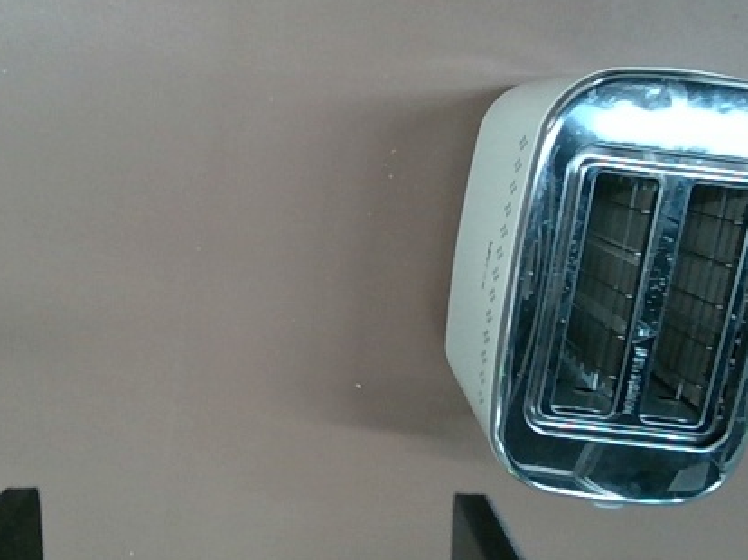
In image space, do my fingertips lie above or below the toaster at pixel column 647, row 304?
Below.
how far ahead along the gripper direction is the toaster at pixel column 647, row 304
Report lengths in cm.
23 centimetres.
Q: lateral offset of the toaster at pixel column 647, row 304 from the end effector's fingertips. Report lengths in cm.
21 centimetres right.
